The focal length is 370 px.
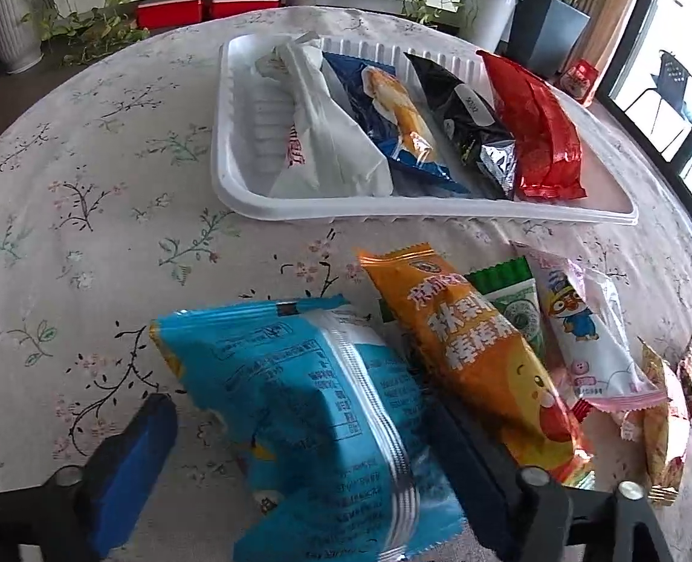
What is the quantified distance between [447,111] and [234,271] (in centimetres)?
17.9

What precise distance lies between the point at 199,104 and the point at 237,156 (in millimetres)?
103

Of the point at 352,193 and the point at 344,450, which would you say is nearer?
the point at 344,450

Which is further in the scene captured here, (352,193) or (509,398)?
(352,193)

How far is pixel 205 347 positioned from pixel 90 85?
0.307 meters

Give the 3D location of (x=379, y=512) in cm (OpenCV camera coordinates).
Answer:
(1.0, 5.8, 8.2)

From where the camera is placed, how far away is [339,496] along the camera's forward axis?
3.13 inches

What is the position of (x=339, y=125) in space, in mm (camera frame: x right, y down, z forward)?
(-2, -73, 167)

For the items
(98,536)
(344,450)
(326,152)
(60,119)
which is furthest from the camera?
(60,119)

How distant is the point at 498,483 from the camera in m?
0.067

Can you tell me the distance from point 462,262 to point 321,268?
74 mm

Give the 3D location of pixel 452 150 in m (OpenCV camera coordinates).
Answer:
(0.072, -0.087, 0.233)

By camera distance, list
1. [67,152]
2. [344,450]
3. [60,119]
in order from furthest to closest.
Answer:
[60,119]
[67,152]
[344,450]

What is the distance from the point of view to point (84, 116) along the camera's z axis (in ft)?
0.708

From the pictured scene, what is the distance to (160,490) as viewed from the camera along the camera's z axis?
10.7 centimetres

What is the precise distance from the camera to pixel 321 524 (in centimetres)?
8.0

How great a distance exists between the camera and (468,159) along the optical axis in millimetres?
215

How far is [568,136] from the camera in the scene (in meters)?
0.220

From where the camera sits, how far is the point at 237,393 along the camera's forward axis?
95mm

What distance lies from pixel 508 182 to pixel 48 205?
0.274 m

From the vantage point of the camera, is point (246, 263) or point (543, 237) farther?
point (543, 237)

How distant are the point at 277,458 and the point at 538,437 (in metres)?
0.073

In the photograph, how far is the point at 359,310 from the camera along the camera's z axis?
0.536ft
